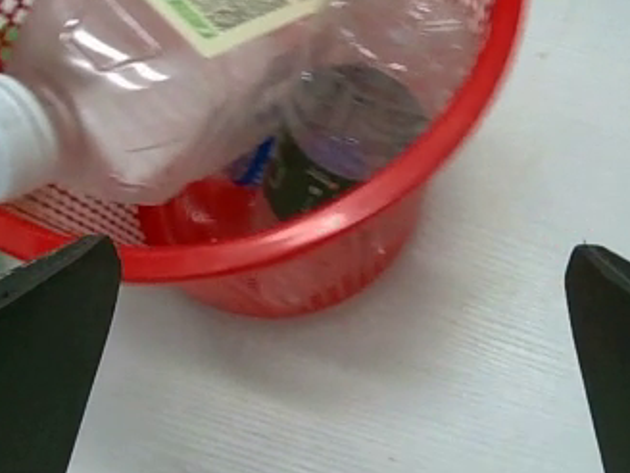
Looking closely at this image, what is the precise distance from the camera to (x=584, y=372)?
0.139 m

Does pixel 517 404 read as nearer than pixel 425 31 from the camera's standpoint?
No

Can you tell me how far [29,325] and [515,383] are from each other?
35.3 cm

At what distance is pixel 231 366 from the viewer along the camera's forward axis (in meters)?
0.454

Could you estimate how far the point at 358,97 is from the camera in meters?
0.295

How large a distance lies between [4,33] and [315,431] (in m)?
0.264

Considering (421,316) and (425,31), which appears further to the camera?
(421,316)

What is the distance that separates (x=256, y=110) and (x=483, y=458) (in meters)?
0.237

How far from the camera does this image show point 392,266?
18.21 inches

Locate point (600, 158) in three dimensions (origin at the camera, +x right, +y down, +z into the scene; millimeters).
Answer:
(184, -50, 471)

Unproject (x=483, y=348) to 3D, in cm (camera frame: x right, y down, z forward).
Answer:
(9.8, 6.5, 43.7)

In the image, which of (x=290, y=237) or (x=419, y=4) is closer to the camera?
(x=290, y=237)

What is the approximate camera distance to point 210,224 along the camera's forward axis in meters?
0.454

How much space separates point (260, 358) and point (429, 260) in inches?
4.60

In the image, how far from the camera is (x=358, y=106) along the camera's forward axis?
0.974 feet

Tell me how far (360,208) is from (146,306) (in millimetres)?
263

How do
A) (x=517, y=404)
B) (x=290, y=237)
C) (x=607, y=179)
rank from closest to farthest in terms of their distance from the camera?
(x=290, y=237), (x=517, y=404), (x=607, y=179)

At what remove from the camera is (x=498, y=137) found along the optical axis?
48.5 cm

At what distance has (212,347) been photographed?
460 mm

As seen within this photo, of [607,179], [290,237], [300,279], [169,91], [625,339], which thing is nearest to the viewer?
[625,339]

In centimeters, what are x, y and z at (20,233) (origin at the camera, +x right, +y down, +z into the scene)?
(-9.6, -0.1, 25.5)

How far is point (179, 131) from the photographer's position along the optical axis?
0.276 m
